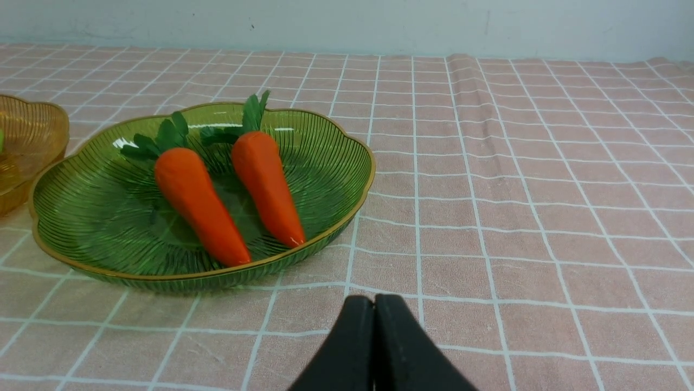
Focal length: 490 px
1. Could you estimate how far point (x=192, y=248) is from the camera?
The depth is 0.366 metres.
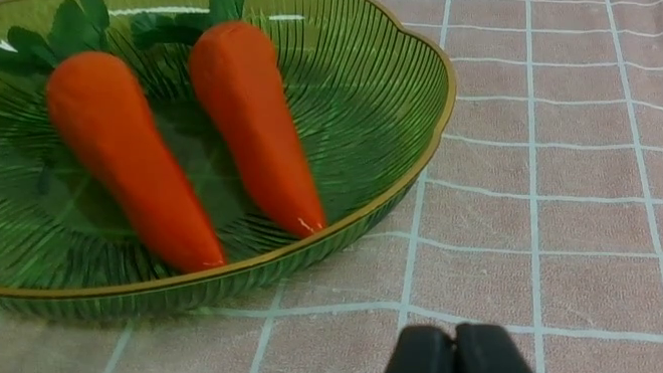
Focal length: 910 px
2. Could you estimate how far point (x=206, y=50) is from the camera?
The depth is 0.416 metres.
